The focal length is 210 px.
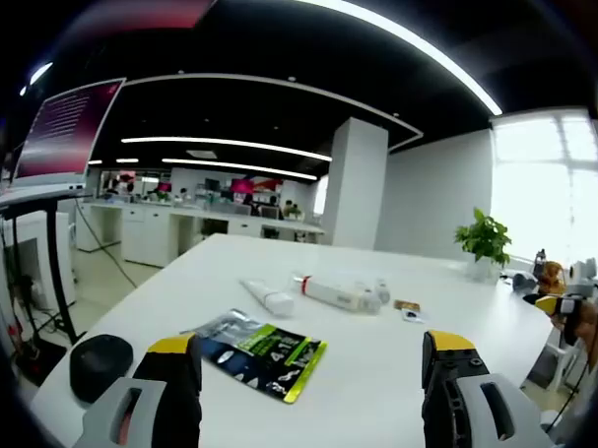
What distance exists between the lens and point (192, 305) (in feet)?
0.972

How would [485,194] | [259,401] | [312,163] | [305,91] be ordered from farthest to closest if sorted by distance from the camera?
[312,163], [305,91], [485,194], [259,401]

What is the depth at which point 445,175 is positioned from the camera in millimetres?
2533

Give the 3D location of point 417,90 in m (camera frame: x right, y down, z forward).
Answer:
(1.445, -1.729, 1.921)

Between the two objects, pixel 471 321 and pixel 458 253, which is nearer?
pixel 471 321

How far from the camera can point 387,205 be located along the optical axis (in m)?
4.003

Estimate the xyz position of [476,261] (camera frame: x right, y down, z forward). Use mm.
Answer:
(890, 168, 759)

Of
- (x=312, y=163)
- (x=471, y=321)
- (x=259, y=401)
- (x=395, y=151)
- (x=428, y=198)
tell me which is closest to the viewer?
(x=259, y=401)

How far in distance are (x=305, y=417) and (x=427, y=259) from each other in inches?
56.84

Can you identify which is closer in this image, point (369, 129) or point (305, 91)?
point (305, 91)

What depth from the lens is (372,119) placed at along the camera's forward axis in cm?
296.2

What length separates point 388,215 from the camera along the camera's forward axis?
12.837 feet

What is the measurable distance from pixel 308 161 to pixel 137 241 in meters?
4.471

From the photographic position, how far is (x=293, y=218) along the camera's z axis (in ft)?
17.566

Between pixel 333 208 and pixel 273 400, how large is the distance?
315.9 centimetres

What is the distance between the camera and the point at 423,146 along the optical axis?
10.131ft

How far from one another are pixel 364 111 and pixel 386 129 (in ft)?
1.963

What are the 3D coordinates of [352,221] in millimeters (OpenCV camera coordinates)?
(803, -50, 3101)

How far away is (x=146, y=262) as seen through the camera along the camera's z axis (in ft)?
7.120

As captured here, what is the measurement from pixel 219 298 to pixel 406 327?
0.349 m

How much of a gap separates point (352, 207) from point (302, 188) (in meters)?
2.669

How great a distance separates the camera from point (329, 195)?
11.306 feet

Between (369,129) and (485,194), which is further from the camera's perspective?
(369,129)
